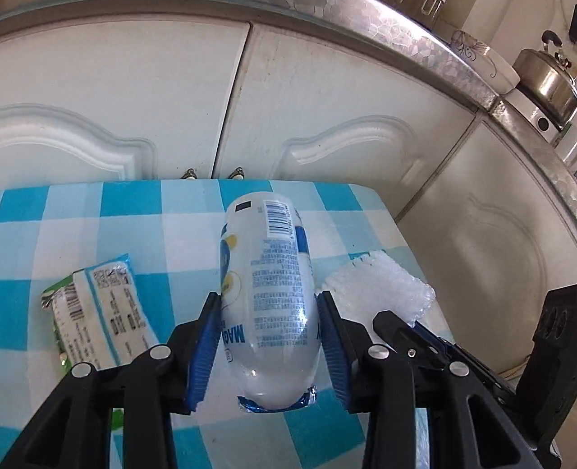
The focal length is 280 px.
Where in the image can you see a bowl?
(486, 59)

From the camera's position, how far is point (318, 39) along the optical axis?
192 millimetres

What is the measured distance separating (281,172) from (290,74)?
0.124 metres

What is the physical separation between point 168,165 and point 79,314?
16.6cm

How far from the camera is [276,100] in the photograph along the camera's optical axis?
0.768ft

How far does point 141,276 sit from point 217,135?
14.4 centimetres

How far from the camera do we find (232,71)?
0.192 m

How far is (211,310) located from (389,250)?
0.814 ft

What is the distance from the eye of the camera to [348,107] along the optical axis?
0.271 metres

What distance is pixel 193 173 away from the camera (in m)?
0.265

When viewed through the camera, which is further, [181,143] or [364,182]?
[364,182]

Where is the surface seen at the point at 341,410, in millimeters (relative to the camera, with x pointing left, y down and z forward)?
(-42, 131, 174)

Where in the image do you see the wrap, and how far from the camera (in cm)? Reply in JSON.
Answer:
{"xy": [382, 287], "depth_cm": 18.2}

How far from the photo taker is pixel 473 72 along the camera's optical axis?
24.6 centimetres

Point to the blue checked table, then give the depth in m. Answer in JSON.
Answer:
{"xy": [48, 224], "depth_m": 0.164}

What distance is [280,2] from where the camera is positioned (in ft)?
0.444

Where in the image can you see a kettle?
(547, 80)

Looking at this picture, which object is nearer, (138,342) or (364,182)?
(138,342)

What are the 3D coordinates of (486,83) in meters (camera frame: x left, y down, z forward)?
(-0.283, -0.208, 0.270)

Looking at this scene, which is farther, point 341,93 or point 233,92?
point 341,93

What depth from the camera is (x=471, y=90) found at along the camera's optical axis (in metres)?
0.275
